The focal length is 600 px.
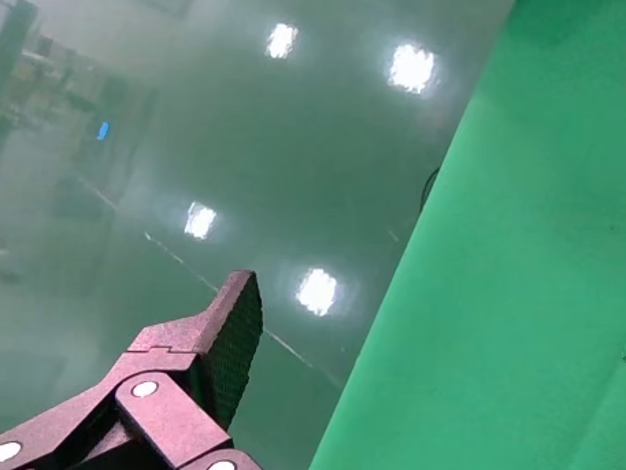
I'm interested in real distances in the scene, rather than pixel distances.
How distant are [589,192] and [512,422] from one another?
0.389 feet

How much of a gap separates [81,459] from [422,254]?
25.8 cm

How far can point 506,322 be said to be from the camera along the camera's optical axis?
0.29 m

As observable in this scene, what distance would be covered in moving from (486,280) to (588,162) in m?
0.08

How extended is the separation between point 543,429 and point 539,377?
0.02 metres

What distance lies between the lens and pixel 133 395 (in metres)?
0.11

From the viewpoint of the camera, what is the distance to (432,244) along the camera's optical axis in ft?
1.10

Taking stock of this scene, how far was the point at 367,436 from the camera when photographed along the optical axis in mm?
337

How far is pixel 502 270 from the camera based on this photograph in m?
0.30

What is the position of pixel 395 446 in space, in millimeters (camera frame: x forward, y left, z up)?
(322, -46, -117)

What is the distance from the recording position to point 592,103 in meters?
0.29

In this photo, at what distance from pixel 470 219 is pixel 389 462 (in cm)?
14.2

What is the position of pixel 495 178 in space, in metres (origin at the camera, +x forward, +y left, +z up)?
(0.317, -0.100, 0.031)

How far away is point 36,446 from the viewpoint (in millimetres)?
100

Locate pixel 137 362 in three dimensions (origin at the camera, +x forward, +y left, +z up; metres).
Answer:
(0.122, 0.033, -0.025)

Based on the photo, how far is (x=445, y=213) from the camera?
0.34m

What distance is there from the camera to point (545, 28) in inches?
12.54
